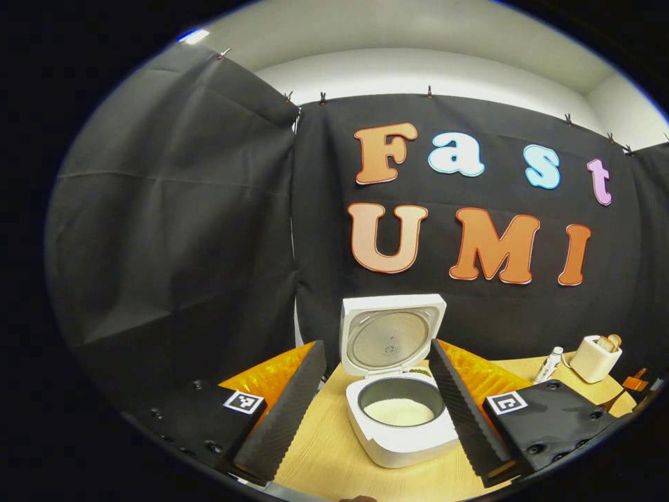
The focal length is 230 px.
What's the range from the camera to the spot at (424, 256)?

0.776 m.

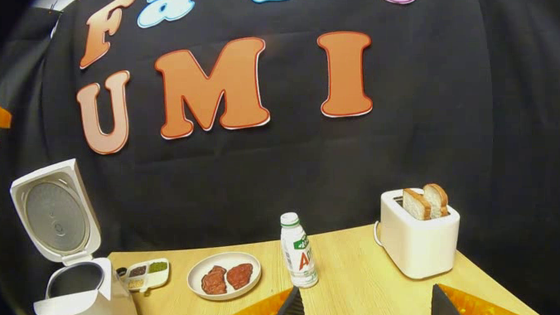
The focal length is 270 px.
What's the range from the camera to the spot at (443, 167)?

0.765 m.

